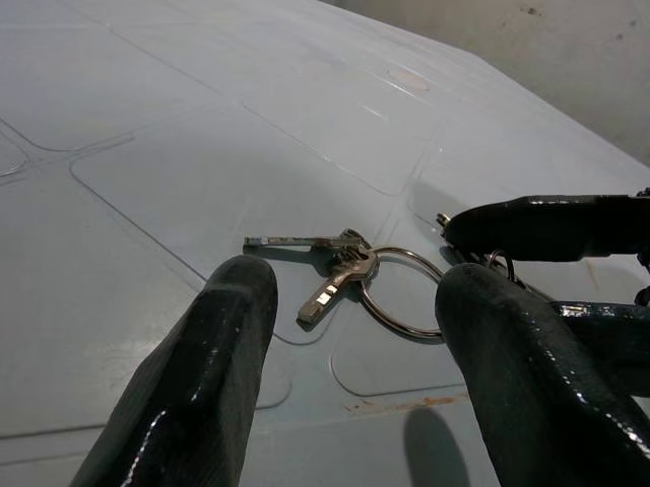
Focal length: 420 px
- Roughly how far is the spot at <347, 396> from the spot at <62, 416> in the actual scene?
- 64 millimetres.
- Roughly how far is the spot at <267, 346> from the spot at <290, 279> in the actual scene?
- 35 millimetres.
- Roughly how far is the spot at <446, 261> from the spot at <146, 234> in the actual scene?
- 119 millimetres.
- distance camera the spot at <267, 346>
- 102 millimetres.
